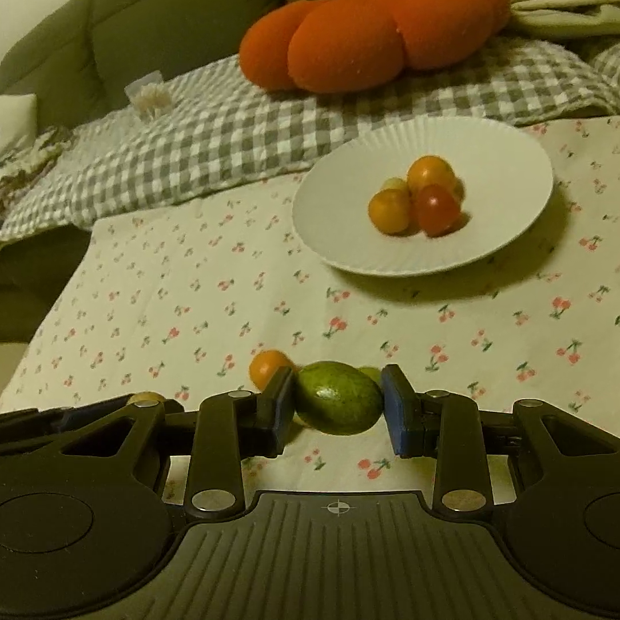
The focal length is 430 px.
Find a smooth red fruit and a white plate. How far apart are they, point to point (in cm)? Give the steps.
Smooth red fruit: pixel (436, 206), depth ≈ 30.7 cm
White plate: pixel (499, 162), depth ≈ 33.3 cm
Offset across the image ≈ 7.7 cm
Depth offset = 33.3 − 30.7 = 2.6 cm
Total distance = √(offset across the image² + depth offset²) = √(7.7² + 2.6²) = 8.1 cm
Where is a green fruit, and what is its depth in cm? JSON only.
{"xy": [337, 400], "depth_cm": 12.1}
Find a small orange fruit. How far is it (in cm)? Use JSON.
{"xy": [258, 366], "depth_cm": 25.0}
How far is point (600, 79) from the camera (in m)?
0.389
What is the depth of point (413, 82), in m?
0.445
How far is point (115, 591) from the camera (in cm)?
3.5
